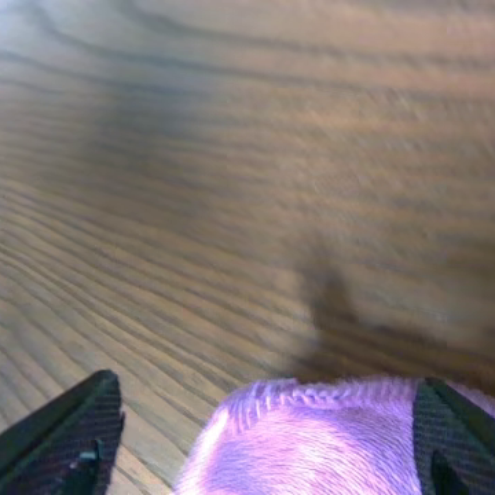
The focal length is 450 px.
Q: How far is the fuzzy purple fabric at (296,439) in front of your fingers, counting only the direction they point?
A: ~1.7 centimeters
